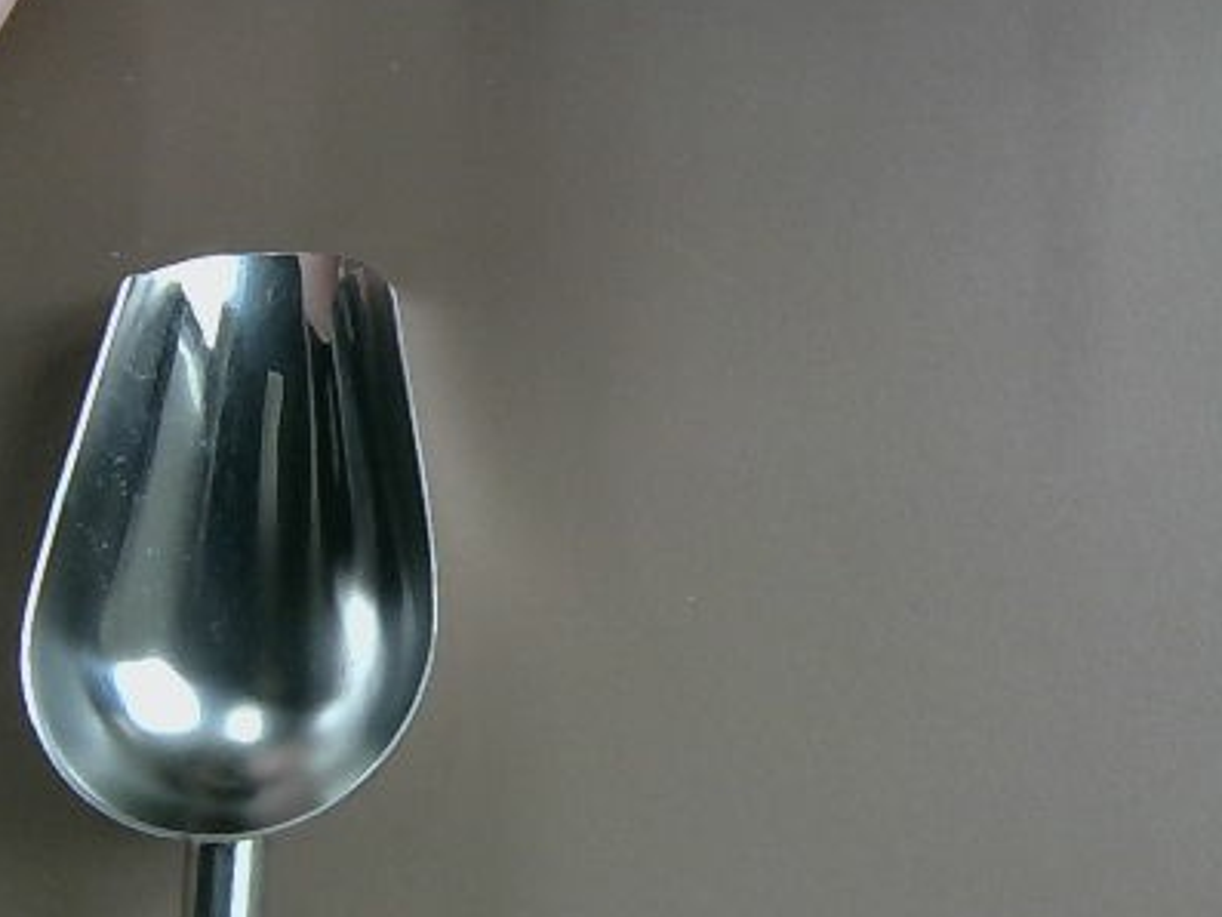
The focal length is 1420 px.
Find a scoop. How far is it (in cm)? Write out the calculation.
Position in the image: (232, 589)
Edges: (24, 660), (387, 755)
Size in pixels = √((387 - 24)² + (755 - 660)²) = 375 px
Actual size ≈ 8.8 cm
Distance = focal length · actual size / size in pixels = 1420 · 8.8 / 375 = 33.3 cm
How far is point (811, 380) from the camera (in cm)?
37.0
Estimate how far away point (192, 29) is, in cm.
37.9
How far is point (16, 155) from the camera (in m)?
0.379
